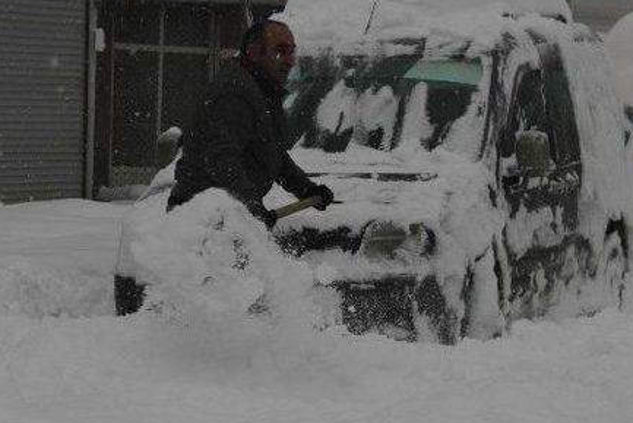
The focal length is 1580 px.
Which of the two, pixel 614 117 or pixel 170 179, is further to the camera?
pixel 614 117

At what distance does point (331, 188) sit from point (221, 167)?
83 centimetres

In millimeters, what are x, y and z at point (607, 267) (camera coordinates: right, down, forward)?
(1749, 334, 9500)

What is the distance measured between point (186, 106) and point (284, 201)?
16.3 meters

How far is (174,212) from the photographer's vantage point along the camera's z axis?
6494mm

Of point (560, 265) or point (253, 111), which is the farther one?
point (560, 265)

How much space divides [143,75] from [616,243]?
14.5 meters

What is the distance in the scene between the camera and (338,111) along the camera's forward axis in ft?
26.8

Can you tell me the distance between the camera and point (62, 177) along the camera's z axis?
20394 mm

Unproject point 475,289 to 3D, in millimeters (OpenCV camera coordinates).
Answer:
(736, 358, 7294)

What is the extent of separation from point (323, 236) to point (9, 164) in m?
13.2

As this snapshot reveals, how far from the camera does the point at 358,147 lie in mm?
7944

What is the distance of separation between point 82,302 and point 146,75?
14821mm

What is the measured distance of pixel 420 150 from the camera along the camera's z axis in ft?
25.3

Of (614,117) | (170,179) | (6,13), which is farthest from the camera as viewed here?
(6,13)

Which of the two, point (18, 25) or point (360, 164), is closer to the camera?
point (360, 164)

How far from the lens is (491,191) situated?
25.0 feet

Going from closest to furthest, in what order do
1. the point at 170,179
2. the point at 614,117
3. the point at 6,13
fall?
the point at 170,179 < the point at 614,117 < the point at 6,13

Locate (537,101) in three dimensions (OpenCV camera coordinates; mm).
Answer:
(1195, -593, 8559)

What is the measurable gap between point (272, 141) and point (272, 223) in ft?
1.43

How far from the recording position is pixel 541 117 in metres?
8.63

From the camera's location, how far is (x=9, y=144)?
19549 mm

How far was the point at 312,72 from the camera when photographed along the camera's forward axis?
8.42 meters
